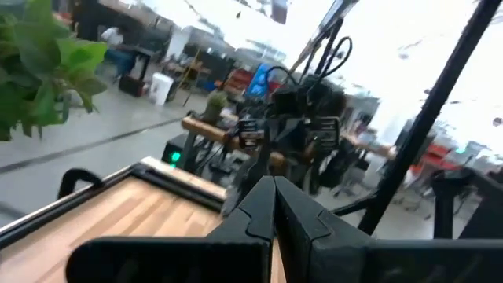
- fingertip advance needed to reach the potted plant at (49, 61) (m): 0.095
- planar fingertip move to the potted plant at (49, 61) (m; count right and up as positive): (-0.159, +0.049)
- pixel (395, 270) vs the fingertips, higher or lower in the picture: lower
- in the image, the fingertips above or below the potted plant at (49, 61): below
